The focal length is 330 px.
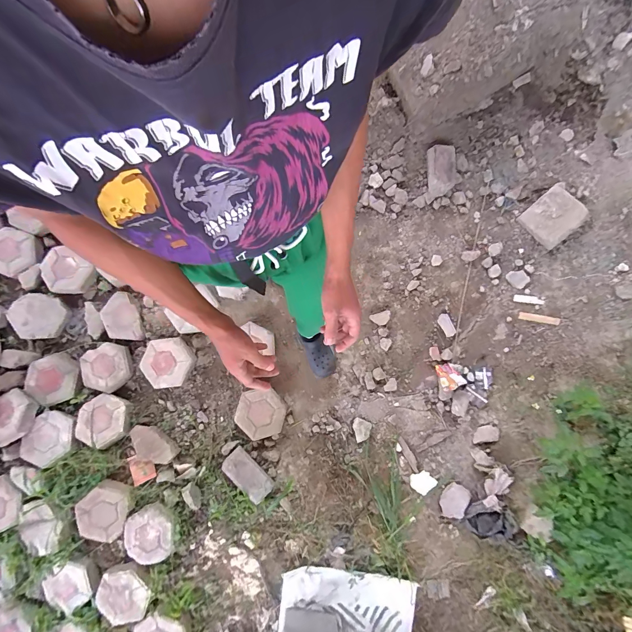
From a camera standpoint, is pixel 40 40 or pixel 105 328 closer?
pixel 40 40

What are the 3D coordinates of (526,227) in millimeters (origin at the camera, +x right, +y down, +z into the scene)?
(912, -385, 1407)

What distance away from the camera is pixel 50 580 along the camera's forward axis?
1.185 m

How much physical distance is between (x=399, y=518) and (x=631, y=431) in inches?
35.68

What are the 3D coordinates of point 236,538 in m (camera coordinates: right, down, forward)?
(-0.308, 0.862, 1.260)

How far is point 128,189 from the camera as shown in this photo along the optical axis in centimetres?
26.8

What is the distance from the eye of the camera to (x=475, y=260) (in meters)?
1.464

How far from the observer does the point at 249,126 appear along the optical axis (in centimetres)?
24.8

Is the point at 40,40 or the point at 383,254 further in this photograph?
the point at 383,254

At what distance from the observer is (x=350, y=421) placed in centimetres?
140.8

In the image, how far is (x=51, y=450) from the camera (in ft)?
4.122

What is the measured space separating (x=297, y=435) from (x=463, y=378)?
74.2cm

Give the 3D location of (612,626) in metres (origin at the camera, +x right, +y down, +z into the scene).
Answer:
(1.069, 1.119, 1.172)

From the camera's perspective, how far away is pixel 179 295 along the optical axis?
47.2cm

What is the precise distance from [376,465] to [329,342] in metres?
1.014

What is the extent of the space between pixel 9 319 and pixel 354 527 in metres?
1.655

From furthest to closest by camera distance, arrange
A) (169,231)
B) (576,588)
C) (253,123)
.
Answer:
(576,588) → (169,231) → (253,123)

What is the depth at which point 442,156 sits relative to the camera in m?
1.373

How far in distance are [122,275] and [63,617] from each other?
154.7cm

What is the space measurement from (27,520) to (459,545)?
1.646m

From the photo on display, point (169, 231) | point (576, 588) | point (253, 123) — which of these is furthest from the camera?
point (576, 588)

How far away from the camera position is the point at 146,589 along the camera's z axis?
1209mm

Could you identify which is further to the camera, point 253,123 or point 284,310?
point 284,310
